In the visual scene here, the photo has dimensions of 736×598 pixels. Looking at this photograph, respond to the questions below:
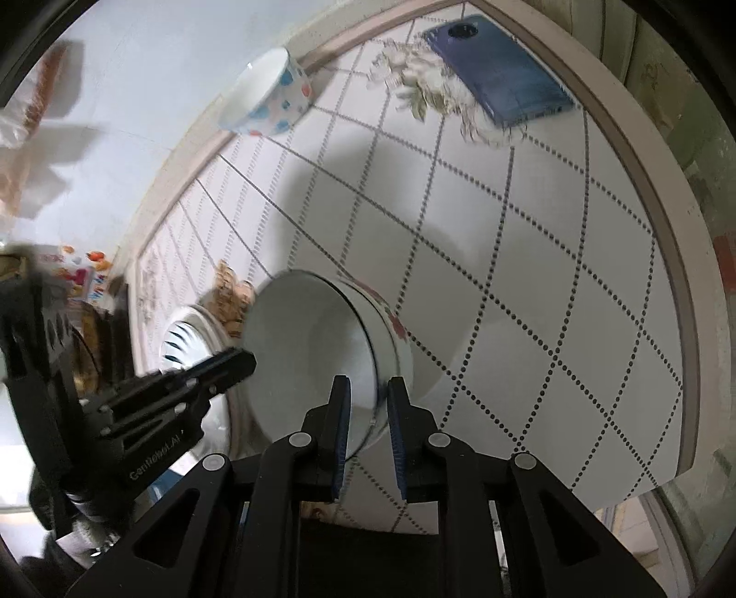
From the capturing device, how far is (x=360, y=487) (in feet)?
0.754

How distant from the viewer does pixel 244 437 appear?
0.270 meters

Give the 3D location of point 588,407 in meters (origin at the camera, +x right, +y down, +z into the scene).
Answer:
(0.153, 0.067, 0.145)

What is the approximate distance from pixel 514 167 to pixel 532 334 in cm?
12.1

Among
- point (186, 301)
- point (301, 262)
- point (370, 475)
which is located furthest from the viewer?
point (186, 301)

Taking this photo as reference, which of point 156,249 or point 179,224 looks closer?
point 179,224

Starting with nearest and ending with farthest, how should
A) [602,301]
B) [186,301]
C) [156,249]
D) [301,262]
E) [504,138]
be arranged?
[602,301] < [504,138] < [301,262] < [186,301] < [156,249]

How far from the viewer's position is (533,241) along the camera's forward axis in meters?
0.167

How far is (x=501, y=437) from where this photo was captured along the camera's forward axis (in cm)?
17.5

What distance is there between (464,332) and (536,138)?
0.161 meters

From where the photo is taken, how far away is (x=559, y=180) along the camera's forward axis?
0.153 m

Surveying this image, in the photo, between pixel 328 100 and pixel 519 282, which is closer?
pixel 519 282

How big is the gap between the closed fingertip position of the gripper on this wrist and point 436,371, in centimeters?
8.8

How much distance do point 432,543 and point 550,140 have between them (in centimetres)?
35.1

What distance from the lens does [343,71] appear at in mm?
240

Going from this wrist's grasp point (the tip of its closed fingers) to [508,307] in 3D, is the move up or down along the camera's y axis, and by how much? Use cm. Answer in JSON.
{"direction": "up", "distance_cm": 3.9}

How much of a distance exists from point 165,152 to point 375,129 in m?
0.416

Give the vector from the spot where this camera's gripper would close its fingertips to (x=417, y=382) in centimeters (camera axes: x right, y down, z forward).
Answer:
(3.7, 1.8, 7.9)

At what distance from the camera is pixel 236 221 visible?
31.6 centimetres

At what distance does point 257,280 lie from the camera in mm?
294

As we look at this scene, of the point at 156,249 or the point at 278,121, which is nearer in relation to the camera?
the point at 278,121

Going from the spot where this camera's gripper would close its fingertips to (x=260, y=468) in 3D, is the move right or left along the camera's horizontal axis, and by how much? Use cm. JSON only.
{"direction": "left", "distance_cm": 2.9}

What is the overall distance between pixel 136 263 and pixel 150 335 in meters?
0.230

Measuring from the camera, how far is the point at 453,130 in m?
0.189

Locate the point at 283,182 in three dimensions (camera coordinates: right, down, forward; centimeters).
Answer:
(-9.1, -13.9, 27.6)

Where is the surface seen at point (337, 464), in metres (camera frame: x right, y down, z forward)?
(-0.008, 0.042, 0.069)

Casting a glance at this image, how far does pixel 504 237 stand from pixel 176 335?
1.225ft
